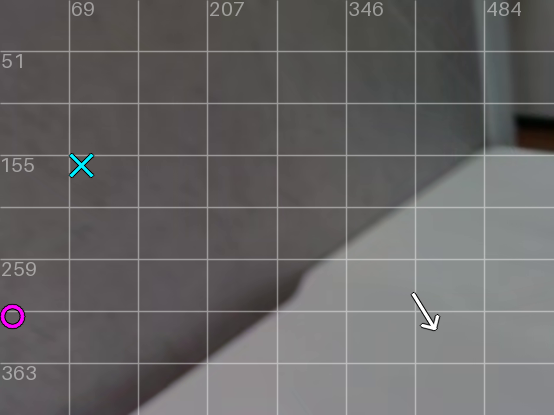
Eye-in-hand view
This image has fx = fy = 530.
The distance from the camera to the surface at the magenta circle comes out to 44 cm.
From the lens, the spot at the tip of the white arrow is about 48 cm away.
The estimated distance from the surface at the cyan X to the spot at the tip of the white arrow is 34 cm.
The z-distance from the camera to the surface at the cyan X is 44 cm.
